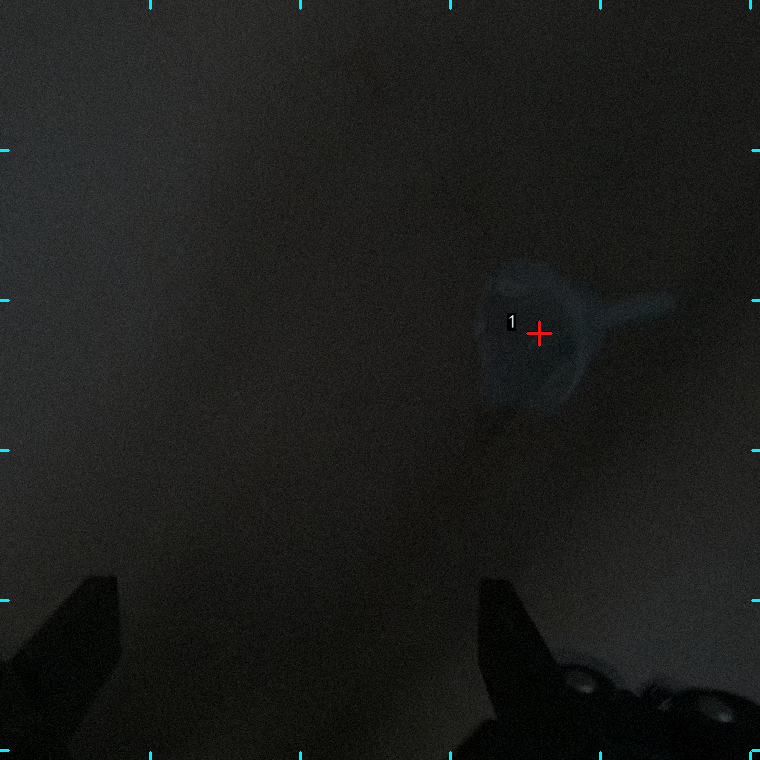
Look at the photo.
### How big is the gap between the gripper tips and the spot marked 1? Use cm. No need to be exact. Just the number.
31

